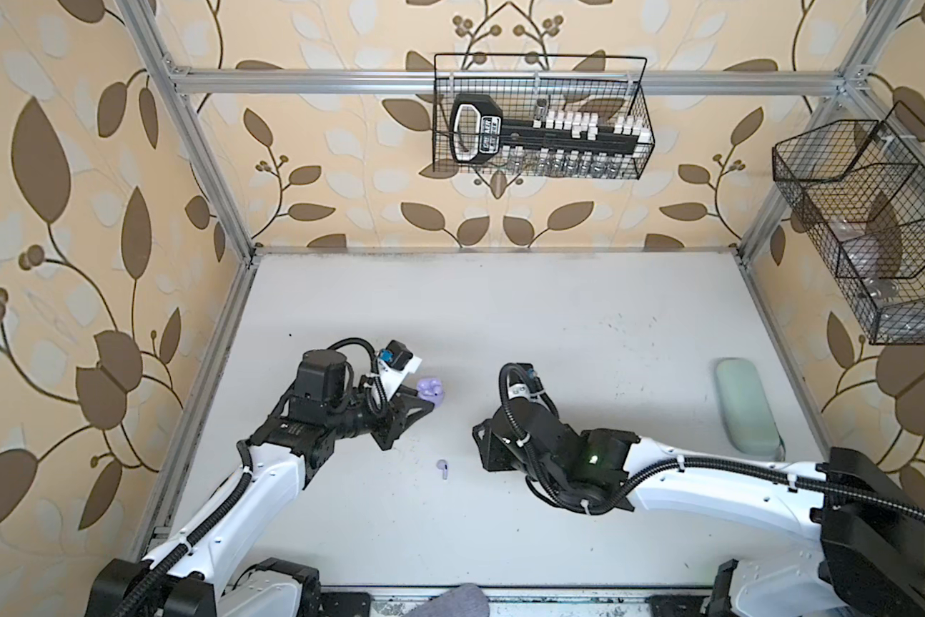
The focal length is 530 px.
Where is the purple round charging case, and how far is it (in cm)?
(430, 388), 82.0 cm
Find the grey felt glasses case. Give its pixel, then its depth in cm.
(457, 615), 72.9 cm
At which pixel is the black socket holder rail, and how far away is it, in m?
(577, 144), 0.840 m
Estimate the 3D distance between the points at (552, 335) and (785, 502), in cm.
65.9
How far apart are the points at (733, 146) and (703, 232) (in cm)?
22.4
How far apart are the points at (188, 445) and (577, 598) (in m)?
0.72
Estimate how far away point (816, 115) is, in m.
0.98
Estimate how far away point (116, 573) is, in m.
0.42
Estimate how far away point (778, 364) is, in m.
1.03
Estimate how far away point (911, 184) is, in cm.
76.9
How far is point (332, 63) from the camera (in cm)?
92.5
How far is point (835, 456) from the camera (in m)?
0.46
